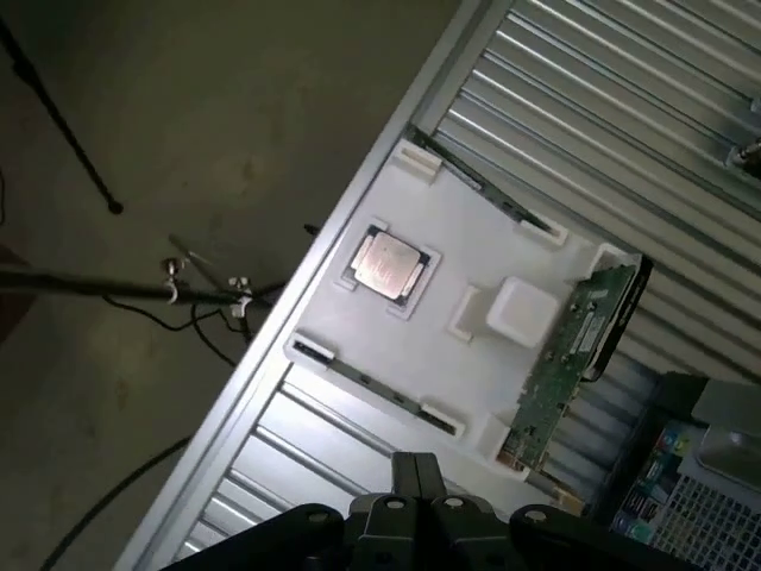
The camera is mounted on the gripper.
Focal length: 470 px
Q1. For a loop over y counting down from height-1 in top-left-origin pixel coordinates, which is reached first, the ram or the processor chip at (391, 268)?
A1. the ram

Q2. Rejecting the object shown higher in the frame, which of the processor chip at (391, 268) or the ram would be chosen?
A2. the ram

